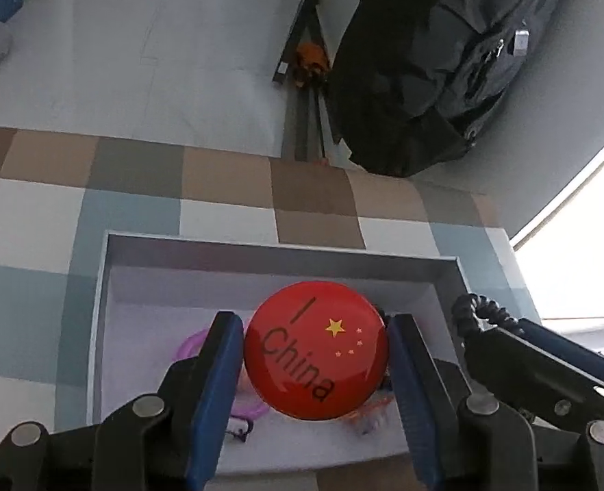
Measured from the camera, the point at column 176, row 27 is 114.0 cm away.
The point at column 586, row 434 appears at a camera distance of 6.4 cm.
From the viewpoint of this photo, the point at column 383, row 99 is 49.7 cm away.
